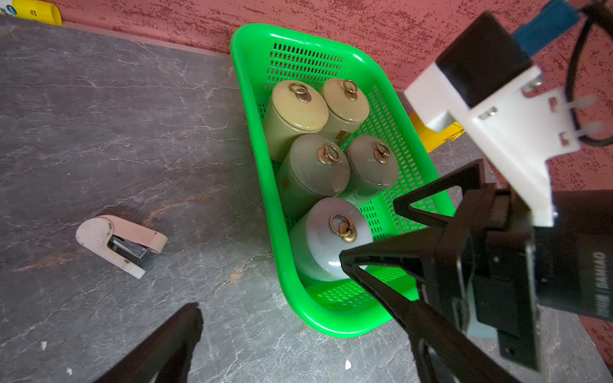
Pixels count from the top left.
Is the gap between the fingertips and the pink stapler seen at x=119, y=242 smaller than 48 centimetres? -> yep
How much space is there between your fingertips and the pale grey tea canister seen at x=327, y=239? -> 11.8 centimetres
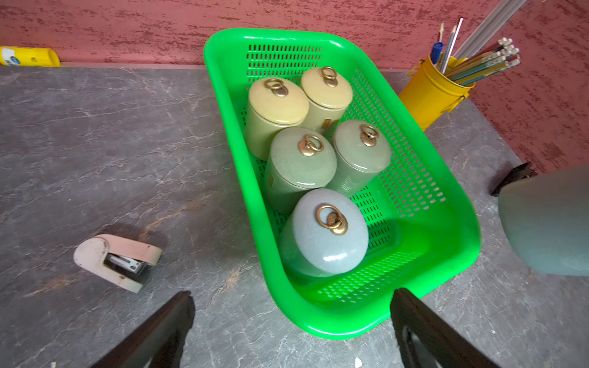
Is the gap between the fingertips and the pale stapler seen at x=118, y=261 smaller than 10 centimetres? -> nope
How much space is there between your fingertips and the green basket seen at x=334, y=324? -> 8.9 centimetres
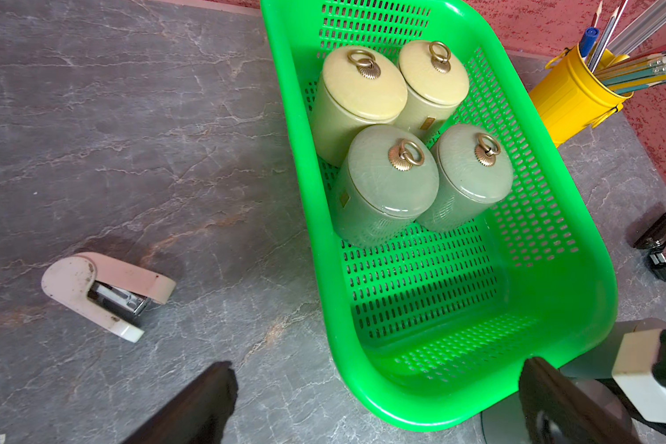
Is the gap between the fingertips and the pale pink stapler seen at x=108, y=292 smaller than 12 centimetres? -> nope
How much space is there between your fingertips and the green basket seen at x=415, y=282? -> 21.4 centimetres
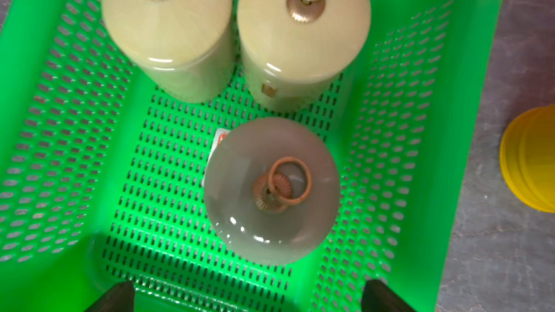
Is the gap between the fingertips and the grey-green tea canister seen at x=271, y=190 smaller than 12 centimetres? -> yep
